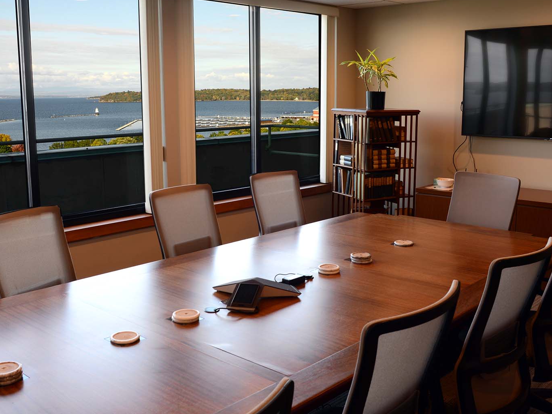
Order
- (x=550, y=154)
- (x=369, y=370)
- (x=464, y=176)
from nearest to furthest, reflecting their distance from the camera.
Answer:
1. (x=369, y=370)
2. (x=464, y=176)
3. (x=550, y=154)

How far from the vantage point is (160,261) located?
3162 millimetres

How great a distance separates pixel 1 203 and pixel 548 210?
14.5 ft

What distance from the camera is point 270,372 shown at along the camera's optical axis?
190 centimetres

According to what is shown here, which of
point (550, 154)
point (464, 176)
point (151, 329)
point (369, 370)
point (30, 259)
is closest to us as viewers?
point (369, 370)

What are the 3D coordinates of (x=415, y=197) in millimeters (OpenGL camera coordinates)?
(1390, 91, -6065)

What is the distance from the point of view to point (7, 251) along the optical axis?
9.26 feet

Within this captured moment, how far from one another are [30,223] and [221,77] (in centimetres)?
334

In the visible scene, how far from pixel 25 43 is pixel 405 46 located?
156 inches

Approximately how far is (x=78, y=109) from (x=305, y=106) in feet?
8.84

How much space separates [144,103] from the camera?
5.21 meters

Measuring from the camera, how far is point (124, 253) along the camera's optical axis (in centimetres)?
510

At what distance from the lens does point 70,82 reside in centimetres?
490

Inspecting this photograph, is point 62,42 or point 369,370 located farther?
point 62,42

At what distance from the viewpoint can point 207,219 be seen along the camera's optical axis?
378 centimetres

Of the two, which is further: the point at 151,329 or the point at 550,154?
the point at 550,154

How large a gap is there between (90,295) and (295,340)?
99 centimetres

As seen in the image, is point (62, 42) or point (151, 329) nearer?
point (151, 329)

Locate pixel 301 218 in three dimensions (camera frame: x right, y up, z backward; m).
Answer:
(0.18, -0.08, -4.39)

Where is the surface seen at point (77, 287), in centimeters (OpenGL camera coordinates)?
(-89, -36, -272)

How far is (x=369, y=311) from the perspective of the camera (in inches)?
95.0

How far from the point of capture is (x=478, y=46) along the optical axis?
5.97m

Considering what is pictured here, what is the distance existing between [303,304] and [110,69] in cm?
340
